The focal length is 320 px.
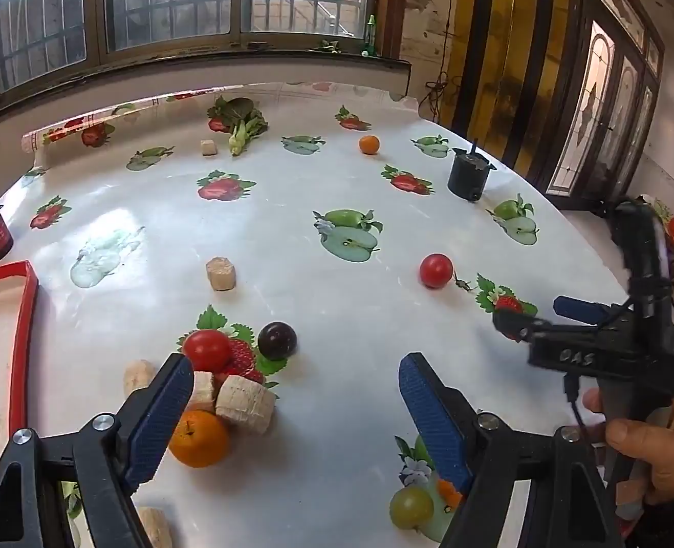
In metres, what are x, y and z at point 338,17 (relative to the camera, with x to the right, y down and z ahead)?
(0.055, -1.256, 1.176)

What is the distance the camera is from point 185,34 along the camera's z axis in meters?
1.00

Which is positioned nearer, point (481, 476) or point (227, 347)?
point (481, 476)

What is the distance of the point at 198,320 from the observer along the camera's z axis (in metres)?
0.23

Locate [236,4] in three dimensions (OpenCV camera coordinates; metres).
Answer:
(-0.370, -1.135, 0.911)

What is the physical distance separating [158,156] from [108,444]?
51.7 cm

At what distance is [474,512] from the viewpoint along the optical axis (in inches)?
1.89

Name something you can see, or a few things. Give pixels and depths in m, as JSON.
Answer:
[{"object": "red tray", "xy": [27, 326], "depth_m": 0.168}, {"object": "green grape", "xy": [411, 508], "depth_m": 0.137}]

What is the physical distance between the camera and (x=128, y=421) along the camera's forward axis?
2.59 inches

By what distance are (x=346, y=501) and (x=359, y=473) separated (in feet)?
0.07

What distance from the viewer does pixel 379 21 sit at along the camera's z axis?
107.6 cm

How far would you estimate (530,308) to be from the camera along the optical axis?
295 mm

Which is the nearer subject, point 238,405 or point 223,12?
point 238,405

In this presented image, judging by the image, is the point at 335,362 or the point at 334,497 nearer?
the point at 334,497

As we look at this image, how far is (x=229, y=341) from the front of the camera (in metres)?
0.20

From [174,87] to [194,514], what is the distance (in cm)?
138.3

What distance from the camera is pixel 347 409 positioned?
0.653 feet

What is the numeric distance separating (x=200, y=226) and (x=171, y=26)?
1.37 metres
